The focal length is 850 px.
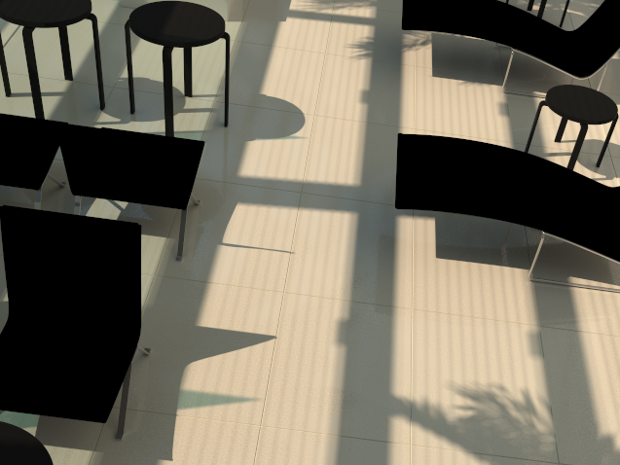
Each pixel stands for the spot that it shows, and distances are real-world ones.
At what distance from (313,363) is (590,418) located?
1634 millimetres

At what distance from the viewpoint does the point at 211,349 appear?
493cm

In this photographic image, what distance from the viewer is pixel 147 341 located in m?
4.93

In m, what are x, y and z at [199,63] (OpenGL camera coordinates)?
(-0.95, 1.42, -7.76)

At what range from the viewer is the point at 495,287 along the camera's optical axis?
565 cm

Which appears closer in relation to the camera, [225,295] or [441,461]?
[441,461]

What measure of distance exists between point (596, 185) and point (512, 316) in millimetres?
1430

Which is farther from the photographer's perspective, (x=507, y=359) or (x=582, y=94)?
(x=582, y=94)

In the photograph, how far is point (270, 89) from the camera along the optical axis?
7526 millimetres

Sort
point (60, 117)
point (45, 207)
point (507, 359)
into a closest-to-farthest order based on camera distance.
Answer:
point (507, 359), point (45, 207), point (60, 117)

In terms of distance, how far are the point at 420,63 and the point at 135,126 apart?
2.82 m

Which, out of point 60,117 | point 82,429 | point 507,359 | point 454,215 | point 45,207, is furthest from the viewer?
point 60,117

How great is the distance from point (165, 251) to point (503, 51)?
14.7 feet

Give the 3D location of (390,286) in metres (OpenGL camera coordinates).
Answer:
(0.53, -0.35, -5.55)

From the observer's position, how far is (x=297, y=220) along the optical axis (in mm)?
6046

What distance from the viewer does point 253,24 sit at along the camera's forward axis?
27.9 ft

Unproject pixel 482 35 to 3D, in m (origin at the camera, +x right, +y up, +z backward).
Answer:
(1.48, 1.65, -7.69)

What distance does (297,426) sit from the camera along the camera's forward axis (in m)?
4.51

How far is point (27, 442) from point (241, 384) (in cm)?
159

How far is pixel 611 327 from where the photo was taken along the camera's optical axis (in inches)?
214

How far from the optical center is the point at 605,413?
15.7 ft

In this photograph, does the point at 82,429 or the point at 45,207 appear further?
the point at 45,207

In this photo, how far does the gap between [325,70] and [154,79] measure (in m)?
1.50
